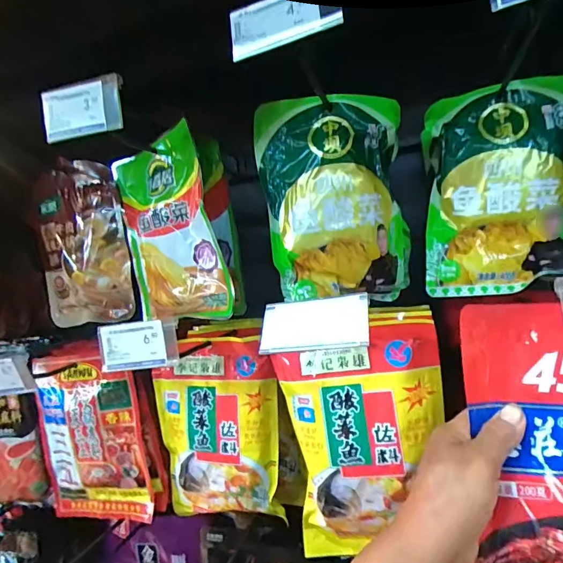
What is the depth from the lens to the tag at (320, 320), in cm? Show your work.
Opposite edges: (262, 329), (368, 319)
Real span across the view ≈ 7.8 cm
Apparent span = √((368 - 262)² + (329 - 319)²) = 106 px
Focal length ≈ 420 px
Distance from the camera = focal length × real span / apparent span = 420 × 7.8 / 106 = 30.9 cm
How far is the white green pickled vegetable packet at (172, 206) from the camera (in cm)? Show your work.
Opposite edges: (181, 119), (225, 319)
Real span across the view ≈ 22.1 cm
Apparent span = √((225 - 181)² + (319 - 119)²) = 205 px
Distance from the camera = focal length × real span / apparent span = 420 × 22.1 / 205 = 45.3 cm
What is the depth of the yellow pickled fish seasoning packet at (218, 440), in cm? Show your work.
Opposite edges: (211, 338), (223, 512)
Real span across the view ≈ 20.5 cm
Apparent span = √((223 - 211)² + (512 - 338)²) = 174 px
Distance from the camera = focal length × real span / apparent span = 420 × 20.5 / 174 = 49.5 cm
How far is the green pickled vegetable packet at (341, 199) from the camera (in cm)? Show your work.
Opposite edges: (329, 95), (328, 298)
Real span across the view ≈ 20.5 cm
Apparent span = √((329 - 328)² + (298 - 95)²) = 203 px
Distance from the camera = focal length × real span / apparent span = 420 × 20.5 / 203 = 42.4 cm
